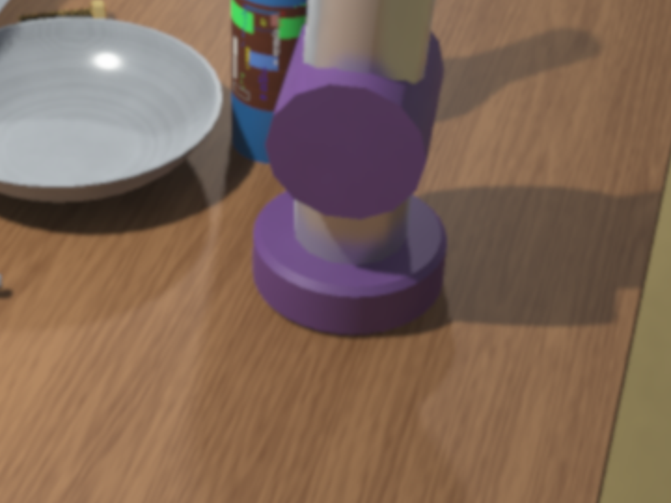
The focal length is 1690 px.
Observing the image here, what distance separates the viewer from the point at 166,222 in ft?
3.364

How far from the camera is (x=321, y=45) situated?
2.850 ft

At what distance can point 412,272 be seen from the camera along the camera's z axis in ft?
3.086

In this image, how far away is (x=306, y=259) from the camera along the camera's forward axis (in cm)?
94.6

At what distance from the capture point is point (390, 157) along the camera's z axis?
2.884 ft

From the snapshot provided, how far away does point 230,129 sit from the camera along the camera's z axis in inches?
43.60

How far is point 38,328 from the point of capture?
94.4 cm

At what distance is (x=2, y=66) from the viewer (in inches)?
43.85
